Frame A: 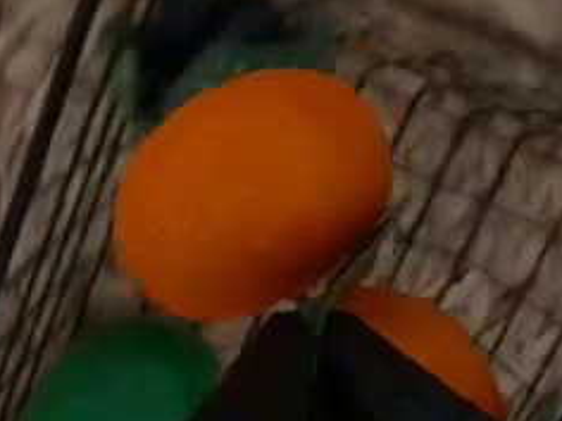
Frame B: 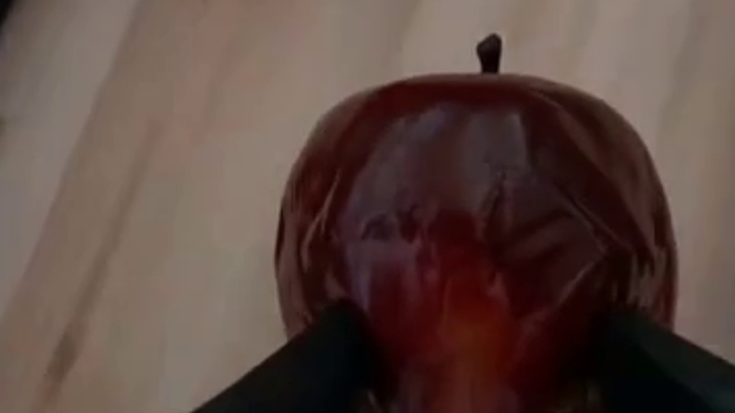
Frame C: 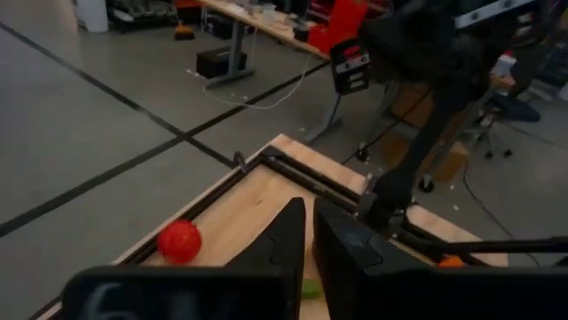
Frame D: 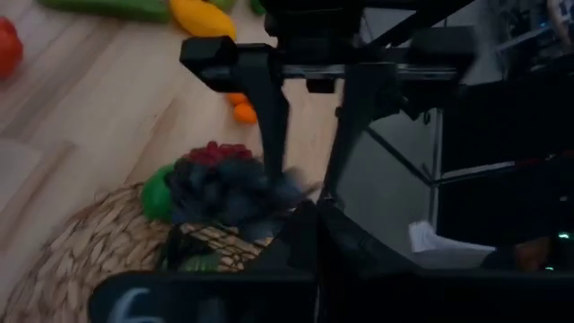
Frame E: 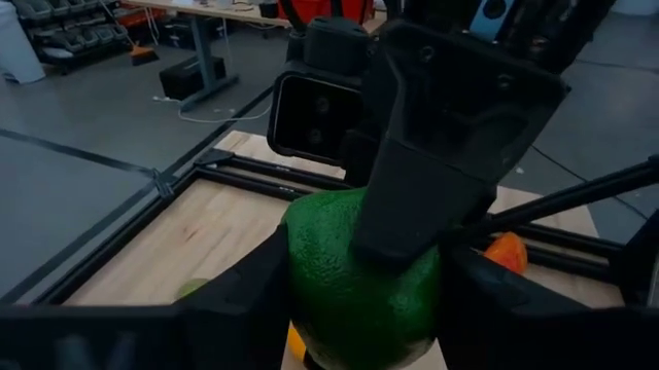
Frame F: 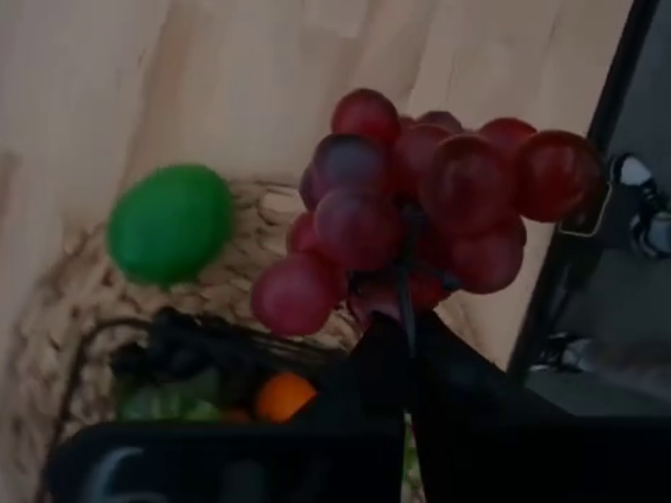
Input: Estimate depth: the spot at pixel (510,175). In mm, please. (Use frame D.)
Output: 2108
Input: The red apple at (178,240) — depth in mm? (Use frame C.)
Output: 519
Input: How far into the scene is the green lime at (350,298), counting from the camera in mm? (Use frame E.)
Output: 80
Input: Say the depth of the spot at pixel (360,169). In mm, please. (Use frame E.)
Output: 167
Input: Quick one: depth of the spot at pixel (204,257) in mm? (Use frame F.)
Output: 289
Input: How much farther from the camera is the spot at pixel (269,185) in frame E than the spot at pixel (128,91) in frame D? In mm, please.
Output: 205
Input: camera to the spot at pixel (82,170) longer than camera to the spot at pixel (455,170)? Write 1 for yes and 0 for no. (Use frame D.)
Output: 0
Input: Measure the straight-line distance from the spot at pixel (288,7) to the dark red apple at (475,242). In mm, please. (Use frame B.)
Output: 159
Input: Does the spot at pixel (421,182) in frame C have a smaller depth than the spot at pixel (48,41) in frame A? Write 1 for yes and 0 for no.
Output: 0
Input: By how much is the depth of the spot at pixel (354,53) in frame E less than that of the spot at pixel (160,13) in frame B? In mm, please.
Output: 76
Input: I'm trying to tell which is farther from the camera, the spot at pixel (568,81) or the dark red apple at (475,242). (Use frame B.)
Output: spot at pixel (568,81)
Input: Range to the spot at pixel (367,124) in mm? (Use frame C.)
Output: 3048
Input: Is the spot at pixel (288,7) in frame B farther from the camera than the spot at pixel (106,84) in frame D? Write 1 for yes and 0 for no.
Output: 0
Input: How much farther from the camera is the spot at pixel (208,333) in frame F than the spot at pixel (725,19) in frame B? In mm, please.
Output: 62
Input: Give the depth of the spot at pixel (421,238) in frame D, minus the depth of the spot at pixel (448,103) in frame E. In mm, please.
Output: 2091
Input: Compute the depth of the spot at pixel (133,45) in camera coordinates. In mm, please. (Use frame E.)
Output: 3611
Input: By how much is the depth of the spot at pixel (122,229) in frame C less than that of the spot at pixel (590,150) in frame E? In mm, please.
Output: 807
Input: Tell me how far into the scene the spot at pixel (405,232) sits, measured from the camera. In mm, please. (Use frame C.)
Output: 750
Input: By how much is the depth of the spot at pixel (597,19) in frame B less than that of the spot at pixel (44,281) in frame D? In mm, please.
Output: 98
